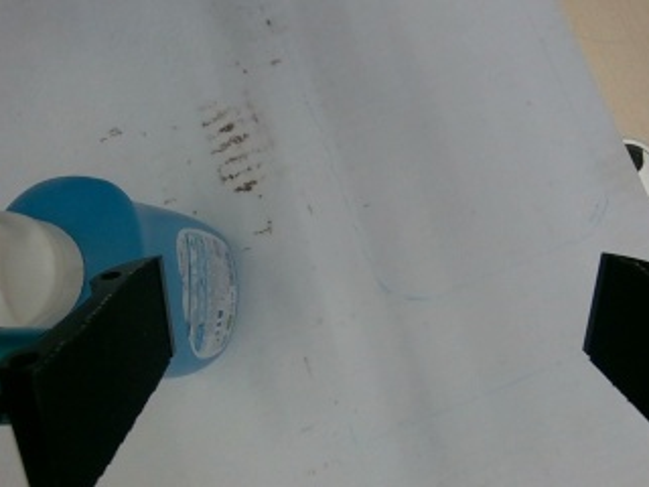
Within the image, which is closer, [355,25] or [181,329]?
[181,329]

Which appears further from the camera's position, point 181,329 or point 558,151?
point 558,151

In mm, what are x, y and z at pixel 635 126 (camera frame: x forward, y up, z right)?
(332, 89, 238)

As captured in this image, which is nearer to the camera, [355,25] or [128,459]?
[128,459]

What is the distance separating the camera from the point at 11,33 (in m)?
0.322

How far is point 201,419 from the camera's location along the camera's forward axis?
0.291 m

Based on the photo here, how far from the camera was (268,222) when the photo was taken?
0.998ft

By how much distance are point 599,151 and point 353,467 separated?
10.91 inches

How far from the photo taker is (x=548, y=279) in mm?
299

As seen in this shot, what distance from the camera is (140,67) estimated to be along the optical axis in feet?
1.043

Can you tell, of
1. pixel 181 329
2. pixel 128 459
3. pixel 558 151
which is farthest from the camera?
pixel 558 151

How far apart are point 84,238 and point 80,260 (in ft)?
0.039

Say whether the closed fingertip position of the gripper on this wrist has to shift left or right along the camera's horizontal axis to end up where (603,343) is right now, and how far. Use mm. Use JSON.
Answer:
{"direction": "right", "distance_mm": 49}

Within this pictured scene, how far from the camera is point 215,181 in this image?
308mm

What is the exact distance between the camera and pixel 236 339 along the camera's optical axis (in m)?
0.296

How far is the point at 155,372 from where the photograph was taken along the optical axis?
0.090m

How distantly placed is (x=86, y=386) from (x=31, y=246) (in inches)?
2.41

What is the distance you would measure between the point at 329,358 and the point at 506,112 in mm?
213

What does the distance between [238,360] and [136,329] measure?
221 mm

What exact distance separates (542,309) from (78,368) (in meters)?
0.297

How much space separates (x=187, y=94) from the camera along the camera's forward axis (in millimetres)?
315

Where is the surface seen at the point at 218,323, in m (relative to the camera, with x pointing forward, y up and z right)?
(0.251, -0.046, -0.061)

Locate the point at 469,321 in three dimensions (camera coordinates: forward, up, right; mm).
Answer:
(296, -53, 98)

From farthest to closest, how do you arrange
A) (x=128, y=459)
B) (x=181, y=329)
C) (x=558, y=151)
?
(x=558, y=151) → (x=128, y=459) → (x=181, y=329)

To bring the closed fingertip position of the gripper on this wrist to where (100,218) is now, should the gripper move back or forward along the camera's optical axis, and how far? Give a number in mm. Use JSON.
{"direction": "forward", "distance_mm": 29}

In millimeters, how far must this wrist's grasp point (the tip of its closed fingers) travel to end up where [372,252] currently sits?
191

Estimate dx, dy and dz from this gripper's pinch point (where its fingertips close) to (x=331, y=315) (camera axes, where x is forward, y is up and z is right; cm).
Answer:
(18.5, -4.0, -0.5)
